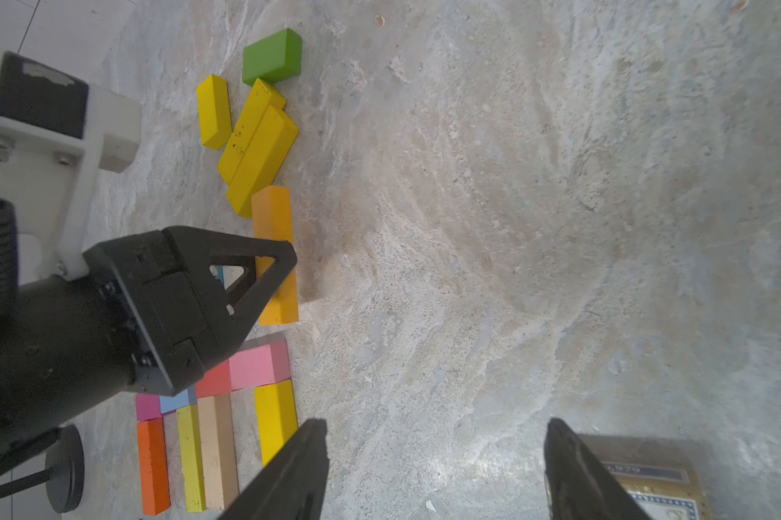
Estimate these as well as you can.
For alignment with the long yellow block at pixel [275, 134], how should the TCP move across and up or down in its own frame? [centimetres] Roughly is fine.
Left: 13 cm / up: 4 cm

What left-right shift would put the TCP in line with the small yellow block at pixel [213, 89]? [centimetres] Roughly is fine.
Left: 22 cm

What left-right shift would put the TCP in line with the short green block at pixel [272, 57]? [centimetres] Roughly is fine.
Left: 14 cm

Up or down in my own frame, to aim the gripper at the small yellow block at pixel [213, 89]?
Up

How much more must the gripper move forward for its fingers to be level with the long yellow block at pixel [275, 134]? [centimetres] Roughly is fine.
About 21 cm

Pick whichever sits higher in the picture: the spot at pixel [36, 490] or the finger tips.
The finger tips

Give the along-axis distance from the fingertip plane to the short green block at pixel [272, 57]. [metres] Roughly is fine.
About 0.25 m

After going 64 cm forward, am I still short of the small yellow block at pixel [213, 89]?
No

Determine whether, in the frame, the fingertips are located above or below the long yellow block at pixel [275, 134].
Below

